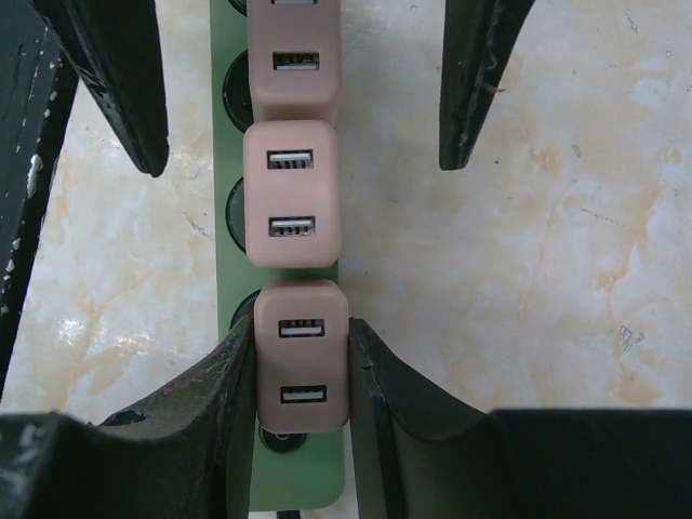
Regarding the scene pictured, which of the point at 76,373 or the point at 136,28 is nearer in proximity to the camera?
the point at 136,28

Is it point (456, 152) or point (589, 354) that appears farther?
point (589, 354)

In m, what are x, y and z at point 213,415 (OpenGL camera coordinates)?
(-0.021, -0.025, -0.073)

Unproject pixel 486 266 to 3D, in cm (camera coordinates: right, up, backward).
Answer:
(6.2, -0.3, -21.1)

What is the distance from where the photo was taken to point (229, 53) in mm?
165

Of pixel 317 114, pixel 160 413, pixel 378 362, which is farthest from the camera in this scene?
pixel 317 114

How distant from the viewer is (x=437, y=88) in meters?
0.208

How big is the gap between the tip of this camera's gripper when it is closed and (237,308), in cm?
3.4

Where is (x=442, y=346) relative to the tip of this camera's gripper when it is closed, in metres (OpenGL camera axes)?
(0.055, -0.017, -0.062)

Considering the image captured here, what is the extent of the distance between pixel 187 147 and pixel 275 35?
0.092 metres

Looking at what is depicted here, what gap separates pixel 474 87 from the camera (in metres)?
0.103

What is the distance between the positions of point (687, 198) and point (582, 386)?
0.097m

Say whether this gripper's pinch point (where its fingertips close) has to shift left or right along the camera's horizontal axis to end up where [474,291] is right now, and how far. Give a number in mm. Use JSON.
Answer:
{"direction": "right", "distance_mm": 69}

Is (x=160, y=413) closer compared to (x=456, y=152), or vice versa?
(x=160, y=413)

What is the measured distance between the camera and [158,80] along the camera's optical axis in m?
0.122

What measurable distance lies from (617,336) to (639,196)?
64 millimetres

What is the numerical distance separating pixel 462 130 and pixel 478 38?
0.022 metres

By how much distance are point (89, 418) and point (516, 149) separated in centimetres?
22.4

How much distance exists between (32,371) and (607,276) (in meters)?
0.259

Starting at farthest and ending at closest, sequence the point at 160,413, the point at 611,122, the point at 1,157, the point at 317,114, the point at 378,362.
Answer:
the point at 611,122
the point at 1,157
the point at 317,114
the point at 378,362
the point at 160,413

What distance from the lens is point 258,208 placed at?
0.122 metres

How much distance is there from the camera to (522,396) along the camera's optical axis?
0.702 ft

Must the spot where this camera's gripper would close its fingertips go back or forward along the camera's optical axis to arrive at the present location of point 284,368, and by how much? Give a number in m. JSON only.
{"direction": "back", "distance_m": 0.025}

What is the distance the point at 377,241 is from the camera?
207 mm

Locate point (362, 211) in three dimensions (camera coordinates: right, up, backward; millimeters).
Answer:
(7, 21, -206)

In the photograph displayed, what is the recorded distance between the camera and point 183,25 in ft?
0.651

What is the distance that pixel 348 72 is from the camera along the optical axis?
20.5 cm
